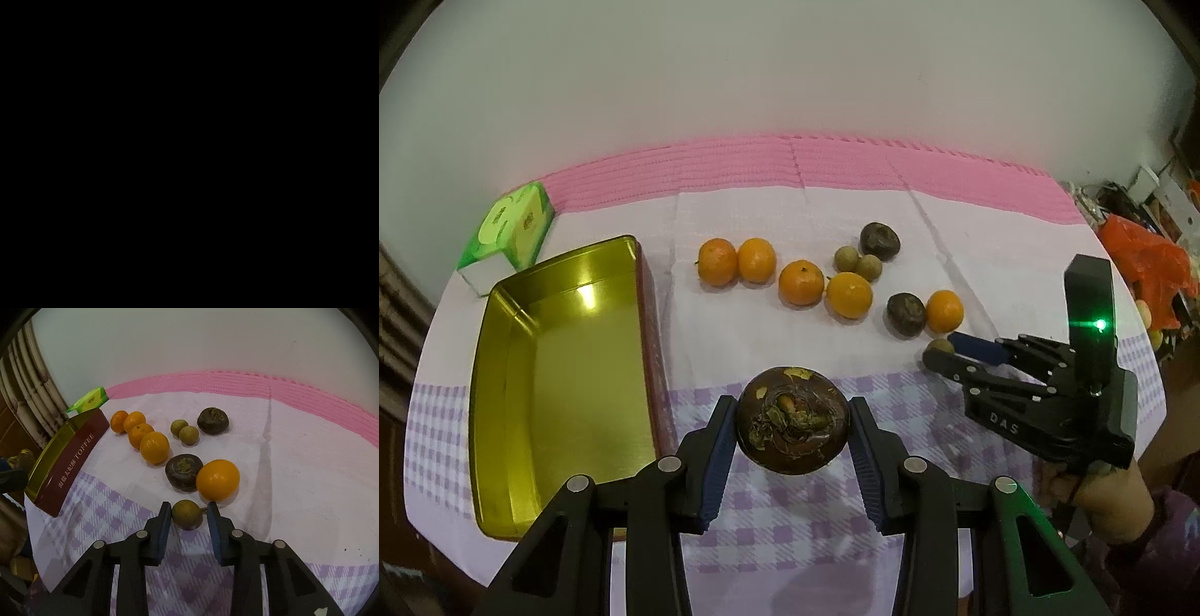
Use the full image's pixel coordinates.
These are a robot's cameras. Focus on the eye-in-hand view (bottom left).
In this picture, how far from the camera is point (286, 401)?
0.208 m or so.
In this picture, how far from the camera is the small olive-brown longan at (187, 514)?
0.112 m or so.
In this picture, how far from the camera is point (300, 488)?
0.117 m or so.
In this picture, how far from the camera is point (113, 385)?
0.534 m or so.
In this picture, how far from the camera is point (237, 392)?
0.254 m or so.
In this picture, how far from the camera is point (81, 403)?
0.326 m or so.
